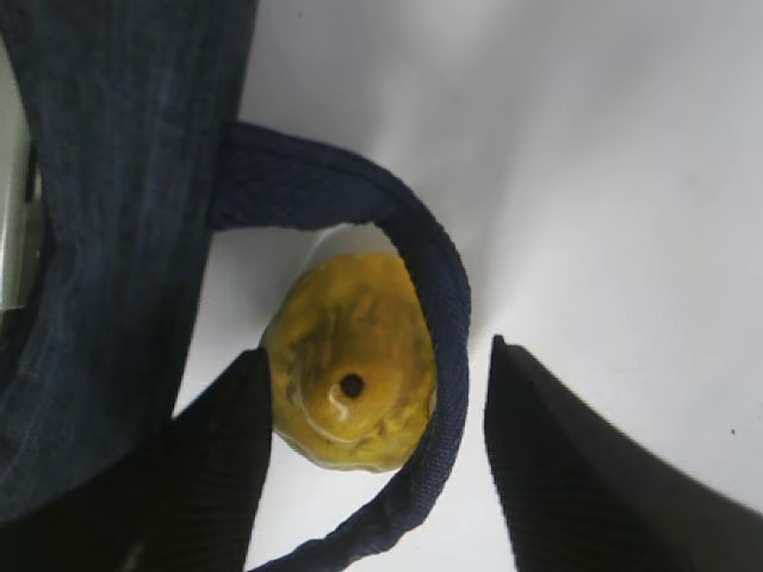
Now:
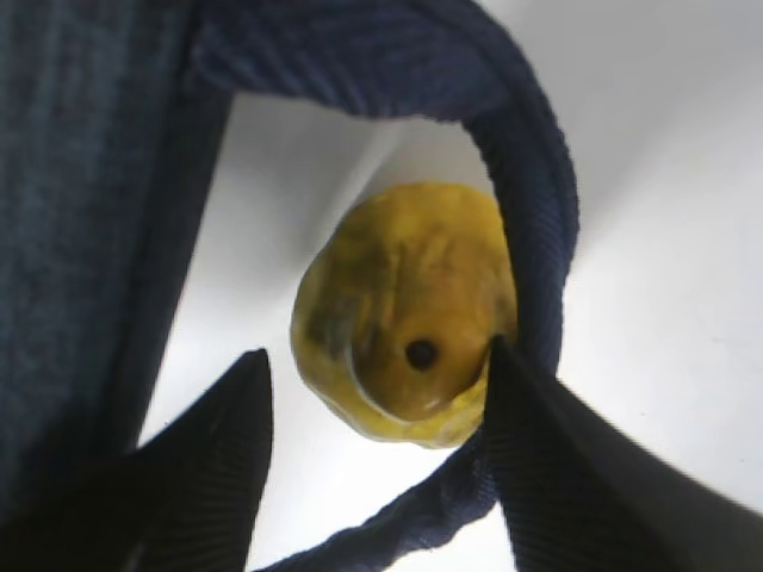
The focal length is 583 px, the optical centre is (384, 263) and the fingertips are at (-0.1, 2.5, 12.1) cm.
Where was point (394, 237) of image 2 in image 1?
[331, 298]
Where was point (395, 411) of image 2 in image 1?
[337, 432]
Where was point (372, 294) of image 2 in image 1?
[315, 344]
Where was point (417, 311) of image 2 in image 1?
[349, 353]
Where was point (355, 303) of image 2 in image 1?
[303, 352]
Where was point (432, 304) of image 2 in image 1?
[360, 347]
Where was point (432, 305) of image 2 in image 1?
[360, 348]
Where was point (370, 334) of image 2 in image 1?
[313, 374]
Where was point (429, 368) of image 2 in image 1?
[360, 396]
